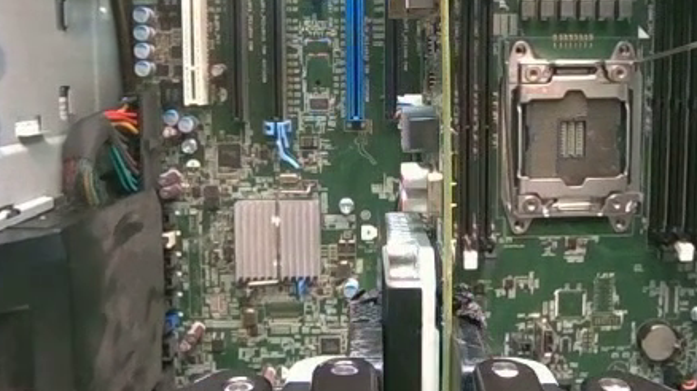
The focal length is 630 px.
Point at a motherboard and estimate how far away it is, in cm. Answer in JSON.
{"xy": [309, 102], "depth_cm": 33.1}
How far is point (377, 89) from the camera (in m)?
0.33
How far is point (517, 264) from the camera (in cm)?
34.2
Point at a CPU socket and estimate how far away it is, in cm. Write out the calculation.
Location: (570, 121)
Edge pixels: (571, 59), (571, 216)
Span in the image = 216 - 59 = 157 px
True span ≈ 8.4 cm
Distance from the camera = focal length · true span / span in the image = 630 · 8.4 / 157 = 33.7 cm
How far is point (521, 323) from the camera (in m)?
0.34
